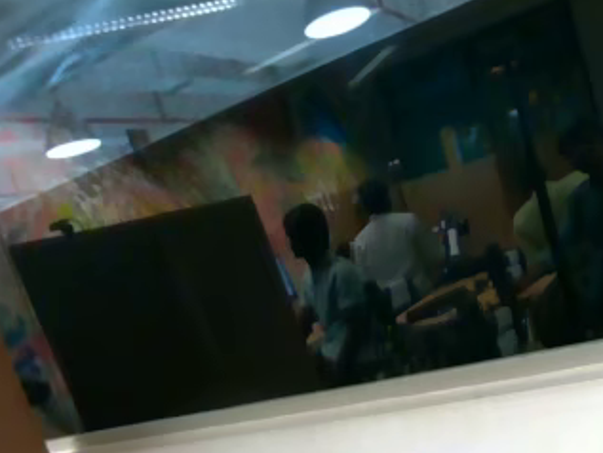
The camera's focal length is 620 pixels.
depth at point 476,233: 0.83 m
point 75,246 camera depth: 1.16 m
point 115,130 depth estimate: 1.06 m
point 177,82 z distance from camera: 1.00 m
point 177,59 depth estimate: 0.99 m
point 291,111 camera depth: 0.95 m
point 56,31 z-depth: 1.06 m
estimated 3D distance, point 177,82 to point 115,130: 0.14 m
